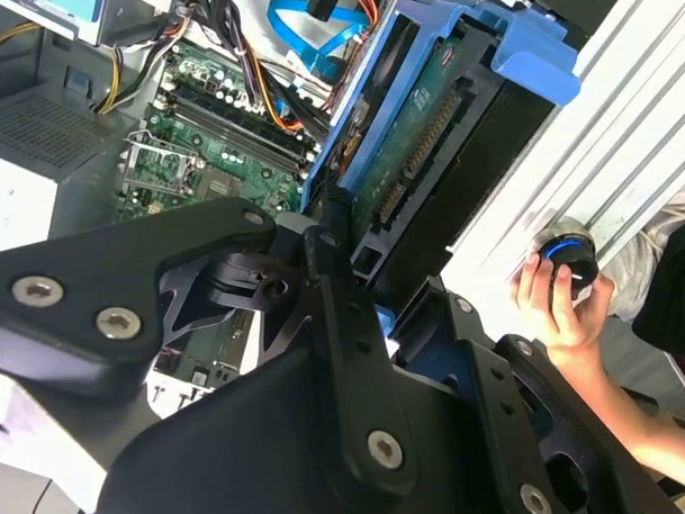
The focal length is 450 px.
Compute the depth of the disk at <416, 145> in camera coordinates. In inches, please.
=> approx. 4 in
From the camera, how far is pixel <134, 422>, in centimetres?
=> approx. 6 cm
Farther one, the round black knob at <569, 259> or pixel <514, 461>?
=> the round black knob at <569, 259>
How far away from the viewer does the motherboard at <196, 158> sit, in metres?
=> approx. 0.45 m
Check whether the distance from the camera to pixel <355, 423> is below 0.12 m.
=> yes
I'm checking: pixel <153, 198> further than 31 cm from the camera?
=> yes
